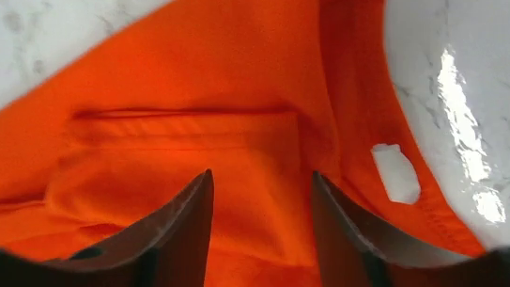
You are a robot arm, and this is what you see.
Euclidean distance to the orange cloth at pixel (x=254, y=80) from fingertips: 1.8 inches
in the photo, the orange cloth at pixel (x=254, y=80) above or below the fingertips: above
